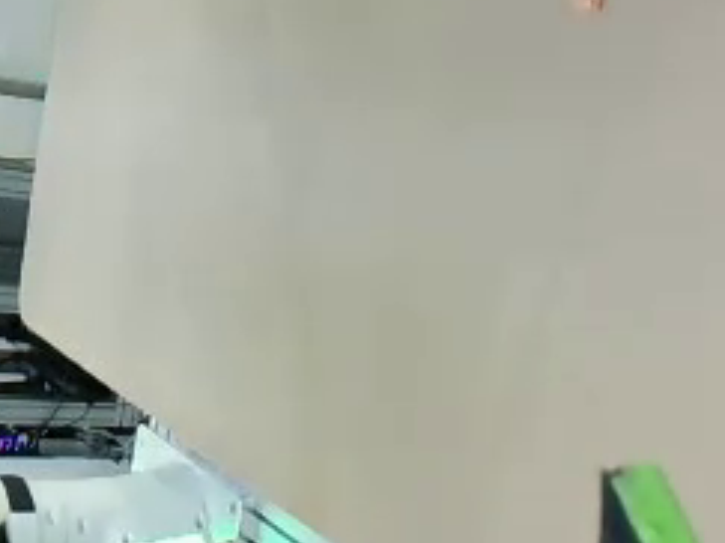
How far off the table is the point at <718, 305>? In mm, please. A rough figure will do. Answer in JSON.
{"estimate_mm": 0}
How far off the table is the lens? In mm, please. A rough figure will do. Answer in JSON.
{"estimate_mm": 381}
